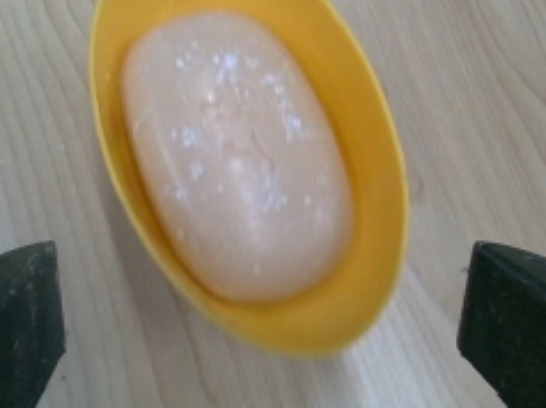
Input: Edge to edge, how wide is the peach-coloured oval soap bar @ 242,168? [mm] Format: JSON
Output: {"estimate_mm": 55}
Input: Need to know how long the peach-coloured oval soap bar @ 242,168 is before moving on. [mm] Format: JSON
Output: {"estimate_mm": 87}
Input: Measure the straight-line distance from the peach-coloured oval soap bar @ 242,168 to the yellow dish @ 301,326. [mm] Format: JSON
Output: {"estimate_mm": 46}
